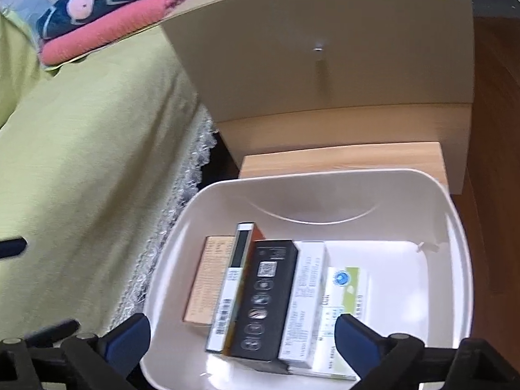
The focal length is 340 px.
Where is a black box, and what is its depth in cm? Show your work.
Location: (268, 284)
Opposite edges: (240, 302), (288, 306)
Span in pixels = sqrt((288 - 240)^2 + (306 - 302)^2) = 48 px
Actual span ≈ 4.6 cm
Distance = focal length * actual span / span in pixels = 340 * 4.6 / 48 = 32.6 cm
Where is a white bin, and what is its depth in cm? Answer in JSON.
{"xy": [392, 222], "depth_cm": 34.8}
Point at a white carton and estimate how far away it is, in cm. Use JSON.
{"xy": [311, 270], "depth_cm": 32.8}
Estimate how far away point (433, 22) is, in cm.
27.9
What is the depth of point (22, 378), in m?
0.061
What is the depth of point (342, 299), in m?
0.338
